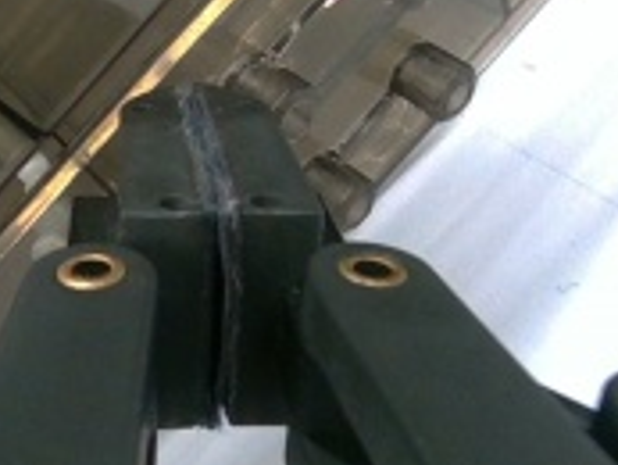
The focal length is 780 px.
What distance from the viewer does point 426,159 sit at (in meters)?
0.154

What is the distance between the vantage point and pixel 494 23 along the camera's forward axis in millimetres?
150

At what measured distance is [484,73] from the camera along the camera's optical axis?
6.18 inches

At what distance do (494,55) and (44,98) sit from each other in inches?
3.77

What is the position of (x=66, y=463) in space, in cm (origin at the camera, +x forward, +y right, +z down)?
(5.3, -1.7, 1.6)

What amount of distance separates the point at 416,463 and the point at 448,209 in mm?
94

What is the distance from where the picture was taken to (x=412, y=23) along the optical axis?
133 mm

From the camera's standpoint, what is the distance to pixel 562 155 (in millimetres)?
146

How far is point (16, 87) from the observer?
0.276 feet

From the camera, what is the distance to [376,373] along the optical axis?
6.5cm

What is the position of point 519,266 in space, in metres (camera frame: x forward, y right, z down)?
(0.141, 0.034, 0.006)

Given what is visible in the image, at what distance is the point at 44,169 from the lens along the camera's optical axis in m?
0.090

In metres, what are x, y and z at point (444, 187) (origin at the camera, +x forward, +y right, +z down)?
(0.151, 0.024, -0.008)

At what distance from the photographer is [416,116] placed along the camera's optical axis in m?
0.139

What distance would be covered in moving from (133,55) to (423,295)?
4.6 centimetres

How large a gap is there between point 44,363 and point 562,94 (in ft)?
0.381
